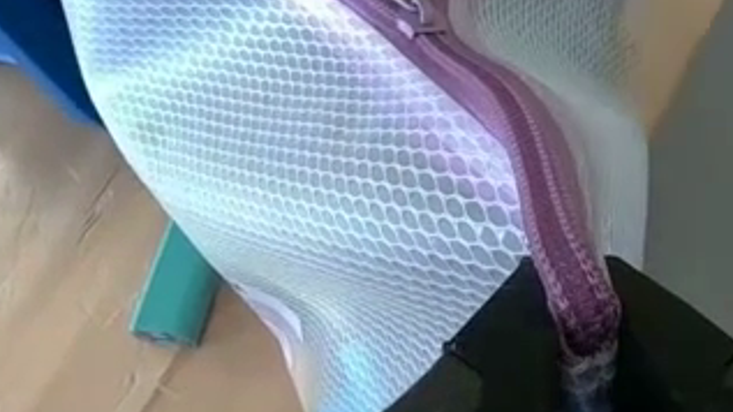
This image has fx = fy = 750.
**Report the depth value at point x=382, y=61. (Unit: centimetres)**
Roughly 12.7 centimetres.

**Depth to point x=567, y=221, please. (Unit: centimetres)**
9.0 centimetres, roughly.

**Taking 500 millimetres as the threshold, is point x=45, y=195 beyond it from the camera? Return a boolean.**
False

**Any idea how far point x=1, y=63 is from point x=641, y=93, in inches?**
~12.5 inches

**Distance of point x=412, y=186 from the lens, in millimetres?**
About 123 millimetres.

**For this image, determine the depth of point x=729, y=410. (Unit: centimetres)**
5.9 centimetres.

